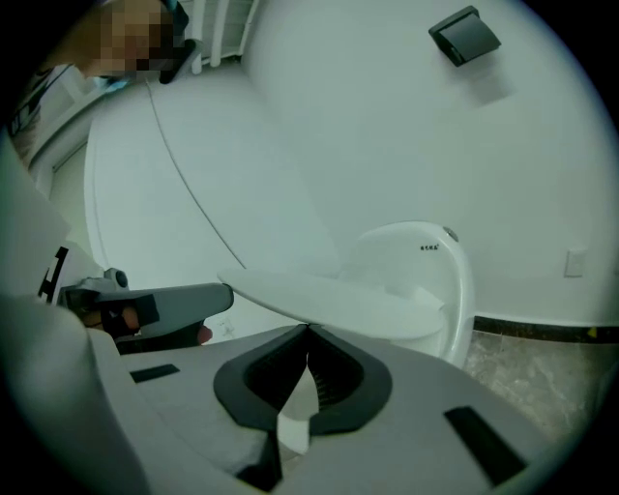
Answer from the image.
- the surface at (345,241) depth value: 100.7 centimetres
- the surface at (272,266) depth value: 89.8 centimetres
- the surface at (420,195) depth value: 48.1 centimetres
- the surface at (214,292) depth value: 11.1 centimetres
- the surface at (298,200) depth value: 100.3 centimetres
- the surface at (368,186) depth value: 66.4 centimetres
